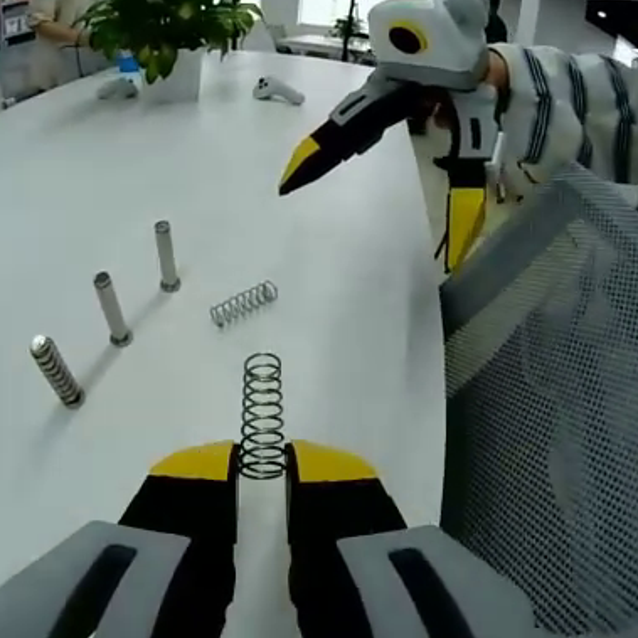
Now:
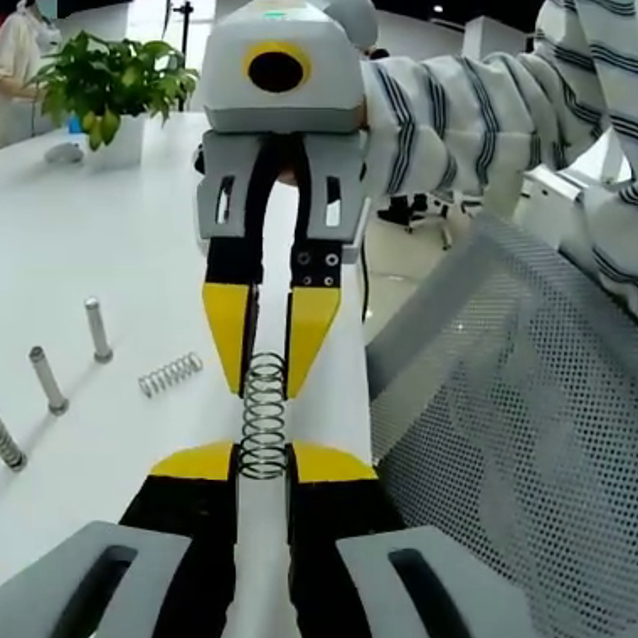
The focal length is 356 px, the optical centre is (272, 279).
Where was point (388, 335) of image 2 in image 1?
[463, 276]
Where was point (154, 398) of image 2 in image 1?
[225, 329]
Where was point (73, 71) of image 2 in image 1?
[125, 7]
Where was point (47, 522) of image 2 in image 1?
[106, 462]
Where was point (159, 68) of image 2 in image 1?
[216, 2]
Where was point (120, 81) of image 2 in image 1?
[177, 14]
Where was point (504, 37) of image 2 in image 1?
out of view
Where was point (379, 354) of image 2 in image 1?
[454, 293]
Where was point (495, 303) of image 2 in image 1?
[573, 253]
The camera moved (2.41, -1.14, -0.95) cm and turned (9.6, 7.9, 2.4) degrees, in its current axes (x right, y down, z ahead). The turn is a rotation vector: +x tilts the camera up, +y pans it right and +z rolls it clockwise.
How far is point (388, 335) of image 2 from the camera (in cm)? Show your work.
In image 1: (463, 276)
Lens distortion: too large to triangulate
Depth by eye ~ 31.5 cm
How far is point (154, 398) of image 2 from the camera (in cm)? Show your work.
In image 1: (225, 329)
Lens distortion: too large to triangulate
Depth by eye ~ 24.8 cm
